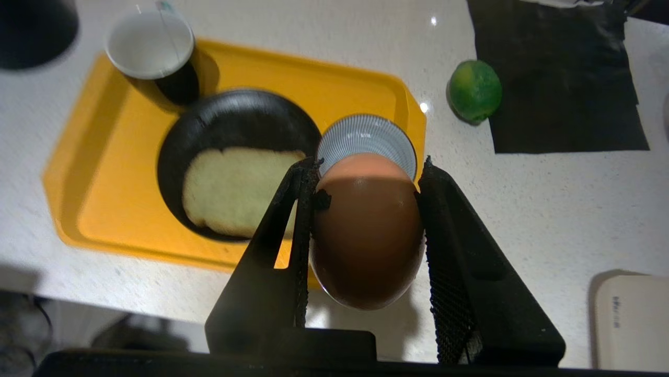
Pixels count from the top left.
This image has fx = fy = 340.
### Please verify whether the lens is less than 20 cm from the surface at x=388, y=346.
1: No
2: Yes
1

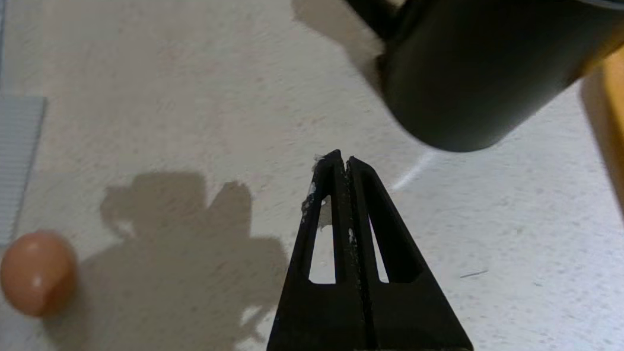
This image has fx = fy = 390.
### Please verify whether the lens is less than 10 cm from the kettle @ x=481, y=58.
1: Yes
2: No
2

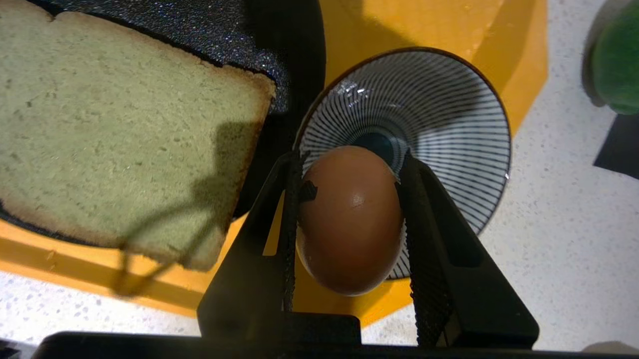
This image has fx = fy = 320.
### Please verify whether the lens is less than 20 cm from the egg @ x=349, y=219.
1: Yes
2: No
1

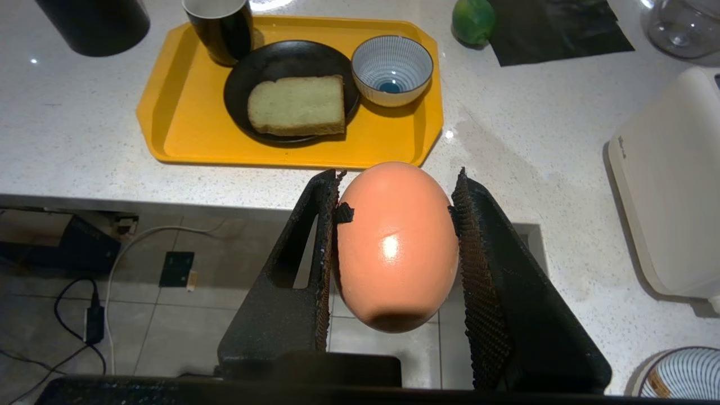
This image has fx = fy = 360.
### Please verify whether the lens is less than 80 cm from the surface at x=306, y=53.
1: No
2: Yes
2

